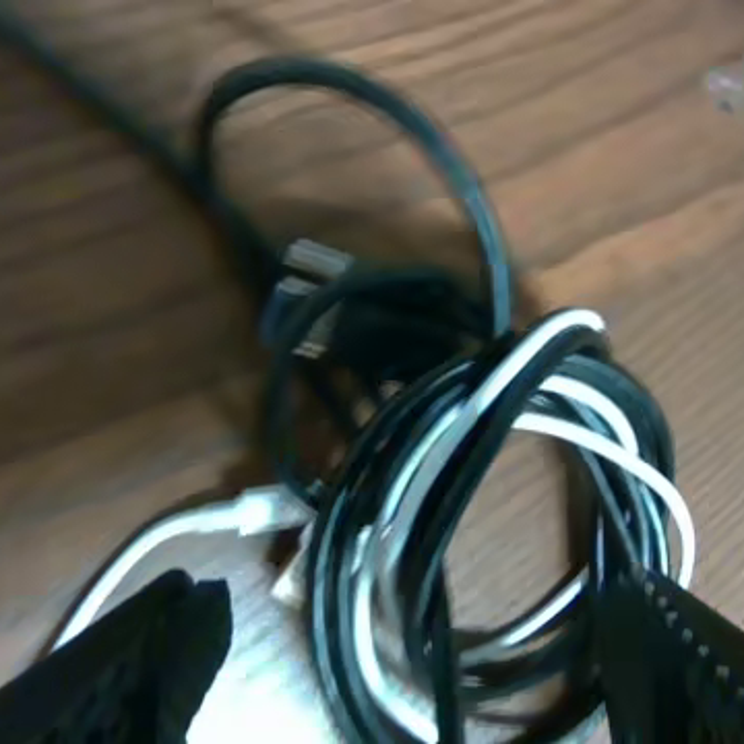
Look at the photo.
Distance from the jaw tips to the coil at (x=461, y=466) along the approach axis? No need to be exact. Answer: About 4 cm, forward only.
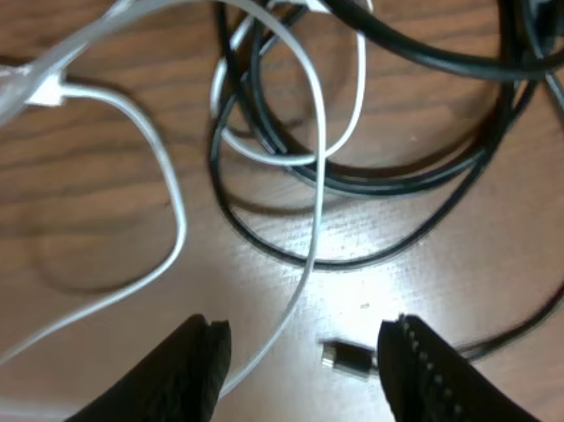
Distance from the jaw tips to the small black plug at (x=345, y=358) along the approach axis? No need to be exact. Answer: About 10 cm, forward only.
